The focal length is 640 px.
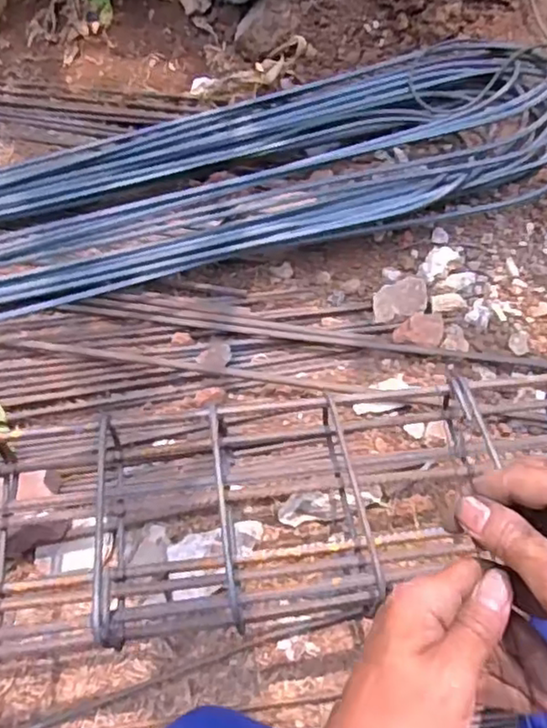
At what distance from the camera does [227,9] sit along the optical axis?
147.5 centimetres

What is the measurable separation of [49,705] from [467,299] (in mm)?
862

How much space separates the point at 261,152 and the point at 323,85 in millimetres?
220

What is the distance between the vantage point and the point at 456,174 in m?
1.07

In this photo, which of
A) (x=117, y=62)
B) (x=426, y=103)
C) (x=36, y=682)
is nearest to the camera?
(x=36, y=682)

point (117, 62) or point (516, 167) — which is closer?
point (516, 167)

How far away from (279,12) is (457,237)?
26.53 inches

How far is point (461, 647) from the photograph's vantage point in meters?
0.31

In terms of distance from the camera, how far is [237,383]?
1037 mm

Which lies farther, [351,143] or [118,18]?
[118,18]

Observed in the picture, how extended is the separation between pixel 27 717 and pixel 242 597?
401 millimetres

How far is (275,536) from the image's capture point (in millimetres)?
922

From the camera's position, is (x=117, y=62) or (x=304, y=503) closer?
(x=304, y=503)

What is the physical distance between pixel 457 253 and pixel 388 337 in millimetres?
210

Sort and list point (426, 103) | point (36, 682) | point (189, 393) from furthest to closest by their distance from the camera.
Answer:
point (426, 103) → point (189, 393) → point (36, 682)

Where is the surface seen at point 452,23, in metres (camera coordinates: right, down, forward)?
(0.352, -0.671, 1.239)

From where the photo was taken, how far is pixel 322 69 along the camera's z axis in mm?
1359

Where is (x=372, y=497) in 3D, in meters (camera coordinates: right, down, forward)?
(0.140, 0.187, 0.911)

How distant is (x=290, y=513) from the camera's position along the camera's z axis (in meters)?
0.92

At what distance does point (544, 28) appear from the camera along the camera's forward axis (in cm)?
118.9

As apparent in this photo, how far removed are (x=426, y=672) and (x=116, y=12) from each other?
5.305 feet

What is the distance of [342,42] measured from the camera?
1.35 meters

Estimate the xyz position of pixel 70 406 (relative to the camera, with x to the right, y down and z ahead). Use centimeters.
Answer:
(-33.6, 7.0, 106.3)
